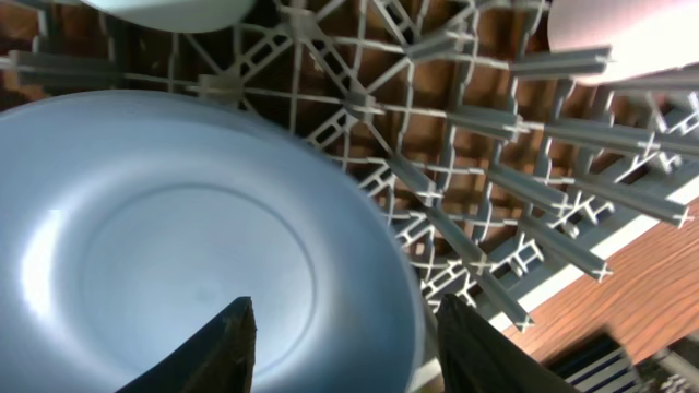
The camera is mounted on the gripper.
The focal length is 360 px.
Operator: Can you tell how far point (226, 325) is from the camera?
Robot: Roughly 2.9 inches
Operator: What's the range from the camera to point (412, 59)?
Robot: Roughly 8.9 inches
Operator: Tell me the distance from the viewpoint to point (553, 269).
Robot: Roughly 11.2 inches
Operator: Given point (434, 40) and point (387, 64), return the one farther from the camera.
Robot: Point (387, 64)
